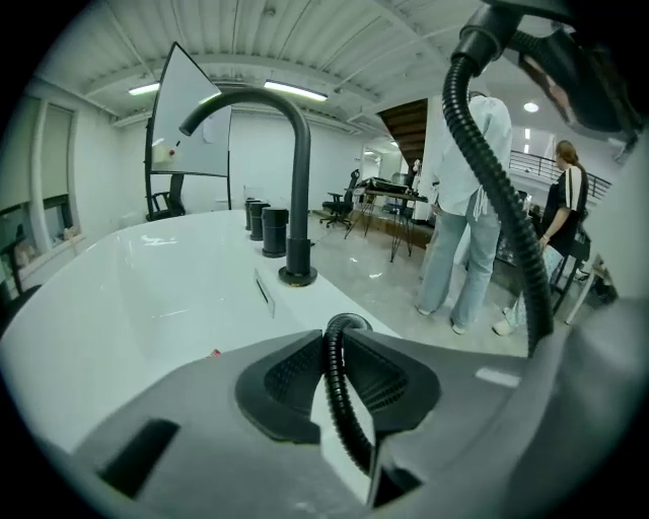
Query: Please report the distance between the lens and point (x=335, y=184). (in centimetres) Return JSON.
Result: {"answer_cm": 416.2}
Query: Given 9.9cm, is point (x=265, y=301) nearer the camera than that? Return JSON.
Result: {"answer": false}
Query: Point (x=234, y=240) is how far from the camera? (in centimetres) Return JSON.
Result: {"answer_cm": 34.4}
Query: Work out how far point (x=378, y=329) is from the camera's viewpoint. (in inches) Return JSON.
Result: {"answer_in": 5.5}
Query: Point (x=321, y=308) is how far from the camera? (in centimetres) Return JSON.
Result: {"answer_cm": 16.2}
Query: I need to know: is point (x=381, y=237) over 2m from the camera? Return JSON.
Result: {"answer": true}
